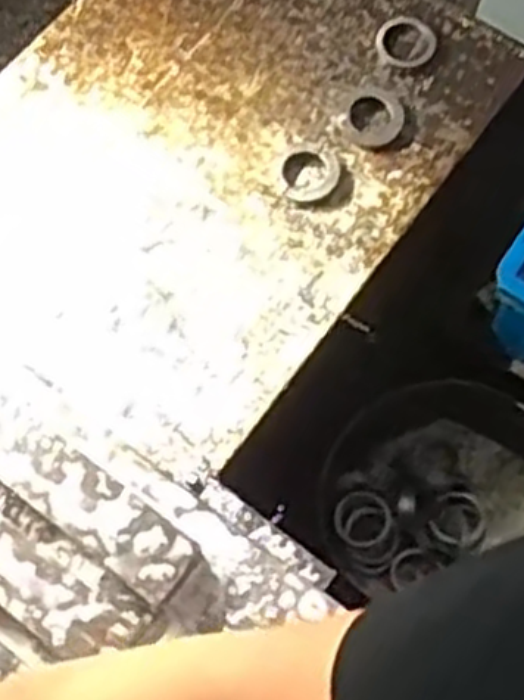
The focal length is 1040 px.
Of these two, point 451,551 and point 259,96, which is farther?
point 451,551

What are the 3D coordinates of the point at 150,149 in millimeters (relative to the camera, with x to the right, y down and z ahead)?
(-81, -146, 751)

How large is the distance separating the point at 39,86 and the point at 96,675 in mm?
490

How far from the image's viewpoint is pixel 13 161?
2.470ft

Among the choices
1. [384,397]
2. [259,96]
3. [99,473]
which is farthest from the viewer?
[384,397]

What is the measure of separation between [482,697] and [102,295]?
0.46m

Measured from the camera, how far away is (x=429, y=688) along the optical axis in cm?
32.1

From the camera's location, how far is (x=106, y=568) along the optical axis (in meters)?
0.57

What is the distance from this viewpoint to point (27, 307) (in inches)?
27.82

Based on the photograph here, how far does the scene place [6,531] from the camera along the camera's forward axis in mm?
572

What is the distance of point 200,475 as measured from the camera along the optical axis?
667mm

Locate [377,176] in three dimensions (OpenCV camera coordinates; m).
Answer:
(0.082, -0.123, 0.733)

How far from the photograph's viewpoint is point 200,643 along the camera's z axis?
41.5 centimetres

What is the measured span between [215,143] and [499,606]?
0.49 metres

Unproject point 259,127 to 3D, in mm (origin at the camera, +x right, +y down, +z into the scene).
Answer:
(-2, -163, 756)

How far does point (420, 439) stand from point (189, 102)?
337 millimetres

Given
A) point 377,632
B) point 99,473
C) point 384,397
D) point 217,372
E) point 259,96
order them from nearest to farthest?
point 377,632 < point 99,473 < point 217,372 < point 259,96 < point 384,397

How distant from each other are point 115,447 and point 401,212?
0.866 feet

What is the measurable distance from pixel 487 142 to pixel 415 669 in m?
0.66

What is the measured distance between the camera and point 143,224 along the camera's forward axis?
28.76 inches

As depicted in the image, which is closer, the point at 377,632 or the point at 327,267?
the point at 377,632

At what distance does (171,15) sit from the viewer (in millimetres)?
792
